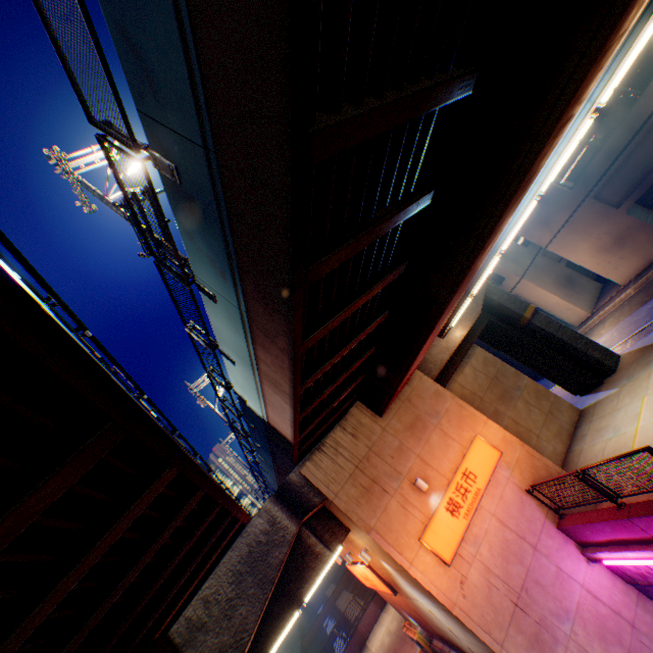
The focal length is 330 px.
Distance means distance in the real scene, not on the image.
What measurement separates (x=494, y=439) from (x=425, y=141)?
38.6ft

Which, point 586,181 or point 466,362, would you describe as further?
point 586,181

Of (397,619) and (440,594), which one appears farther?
(397,619)

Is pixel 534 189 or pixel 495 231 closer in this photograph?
pixel 495 231

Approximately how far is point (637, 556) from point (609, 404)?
25.4ft

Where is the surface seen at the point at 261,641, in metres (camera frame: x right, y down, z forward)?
(-2.04, 9.89, 10.26)

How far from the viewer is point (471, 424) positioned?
1307 cm

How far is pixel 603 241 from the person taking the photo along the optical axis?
22812 millimetres

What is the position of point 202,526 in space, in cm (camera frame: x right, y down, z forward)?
(-268, 434, 707)

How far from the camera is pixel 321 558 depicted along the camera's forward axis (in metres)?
11.6

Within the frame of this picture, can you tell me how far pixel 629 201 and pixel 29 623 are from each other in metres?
30.3

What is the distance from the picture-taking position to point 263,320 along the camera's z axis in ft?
18.2

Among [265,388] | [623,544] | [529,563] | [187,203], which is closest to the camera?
[187,203]

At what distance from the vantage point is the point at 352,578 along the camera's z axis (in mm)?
43406

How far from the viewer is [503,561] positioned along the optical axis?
1048 centimetres

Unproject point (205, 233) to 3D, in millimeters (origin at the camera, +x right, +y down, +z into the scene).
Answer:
(-1795, -1386, 4848)

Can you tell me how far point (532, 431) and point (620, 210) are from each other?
16297 mm

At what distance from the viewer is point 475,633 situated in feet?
30.9

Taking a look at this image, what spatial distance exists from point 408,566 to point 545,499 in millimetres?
5614

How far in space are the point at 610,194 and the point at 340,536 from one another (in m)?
26.0

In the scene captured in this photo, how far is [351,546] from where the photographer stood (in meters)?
14.9

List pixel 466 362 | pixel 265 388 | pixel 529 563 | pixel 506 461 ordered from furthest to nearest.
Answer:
pixel 466 362
pixel 506 461
pixel 529 563
pixel 265 388

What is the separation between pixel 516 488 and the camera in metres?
11.8
